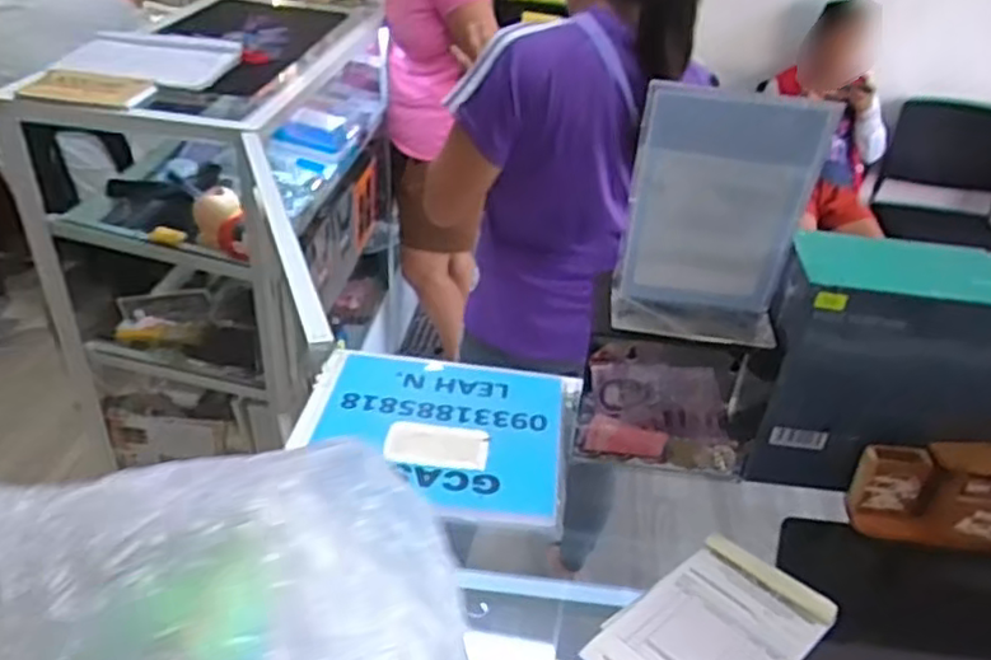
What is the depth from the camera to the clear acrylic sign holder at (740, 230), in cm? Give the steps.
Edge pixels: (746, 93), (699, 342)
True size parallel to the image plane ≈ 18.3 cm
Size in the image = √((746 − 699)² + (342 − 93)²) = 253 px
Focal length ≈ 790 px
Depth = focal length × true size / size in the image = 790 × 18.3 / 253 = 57.1 cm
